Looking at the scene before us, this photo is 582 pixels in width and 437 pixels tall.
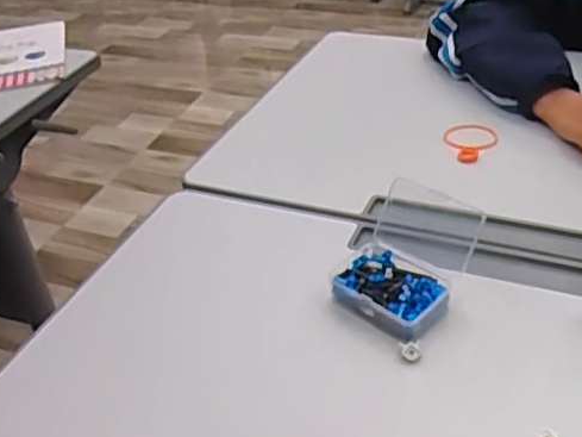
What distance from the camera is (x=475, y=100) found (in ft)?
2.890

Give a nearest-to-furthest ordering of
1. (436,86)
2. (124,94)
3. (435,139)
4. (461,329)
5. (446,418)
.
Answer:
1. (446,418)
2. (461,329)
3. (435,139)
4. (436,86)
5. (124,94)

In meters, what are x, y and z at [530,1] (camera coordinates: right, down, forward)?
(0.344, -0.312, 0.977)

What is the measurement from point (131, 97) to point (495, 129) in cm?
171.0

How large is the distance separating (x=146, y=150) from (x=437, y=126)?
52.70 inches

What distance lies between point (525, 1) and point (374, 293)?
597mm

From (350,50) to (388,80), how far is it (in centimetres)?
11.7

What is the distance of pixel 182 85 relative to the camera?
94.45 inches

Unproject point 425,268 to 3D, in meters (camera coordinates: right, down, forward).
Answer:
(0.119, 0.044, 0.611)

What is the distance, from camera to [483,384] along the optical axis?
0.539 meters

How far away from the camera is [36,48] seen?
1147 mm

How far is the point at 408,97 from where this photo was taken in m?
0.898

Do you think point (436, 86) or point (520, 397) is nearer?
point (520, 397)

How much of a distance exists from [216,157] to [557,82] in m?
0.425

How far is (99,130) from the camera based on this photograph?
2141 millimetres

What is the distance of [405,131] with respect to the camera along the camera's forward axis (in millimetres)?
830

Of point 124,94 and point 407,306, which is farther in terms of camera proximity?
point 124,94

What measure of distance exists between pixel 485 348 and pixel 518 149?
0.309m

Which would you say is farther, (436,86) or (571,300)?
(436,86)

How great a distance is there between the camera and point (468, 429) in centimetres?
51.1

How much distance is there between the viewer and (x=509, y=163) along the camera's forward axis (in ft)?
2.511

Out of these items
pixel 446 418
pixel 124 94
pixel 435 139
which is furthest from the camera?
pixel 124 94

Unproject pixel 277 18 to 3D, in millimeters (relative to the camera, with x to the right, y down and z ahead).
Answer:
(-52, -801, 2743)
